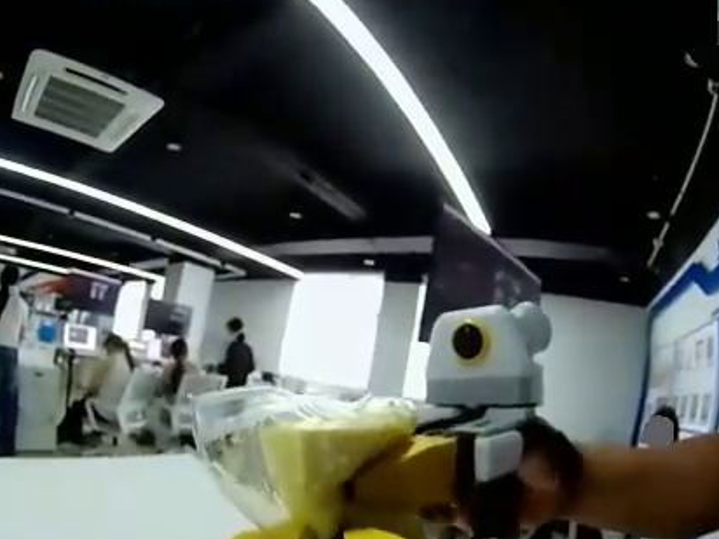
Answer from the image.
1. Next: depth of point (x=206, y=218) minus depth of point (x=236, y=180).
Point (x=206, y=218) is farther by 2.9 ft.
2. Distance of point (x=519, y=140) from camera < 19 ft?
Yes.
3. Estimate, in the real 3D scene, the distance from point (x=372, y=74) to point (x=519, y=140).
Around 4.1 ft, point to point.
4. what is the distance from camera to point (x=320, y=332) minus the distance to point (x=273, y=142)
Point (x=320, y=332) is 8.2 ft farther back.
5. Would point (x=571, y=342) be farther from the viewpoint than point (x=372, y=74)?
Yes.
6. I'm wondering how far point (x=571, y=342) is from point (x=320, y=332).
Roughly 11.3 ft in a straight line.
